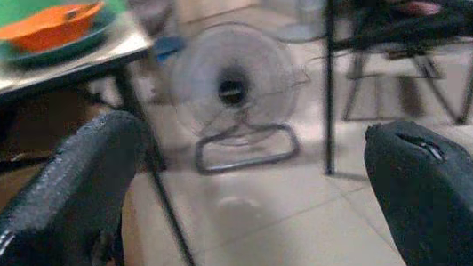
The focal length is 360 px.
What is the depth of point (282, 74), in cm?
123.4
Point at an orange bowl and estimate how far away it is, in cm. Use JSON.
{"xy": [46, 30], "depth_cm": 59.2}
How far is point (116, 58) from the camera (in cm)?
58.2
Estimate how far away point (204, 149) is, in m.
1.457
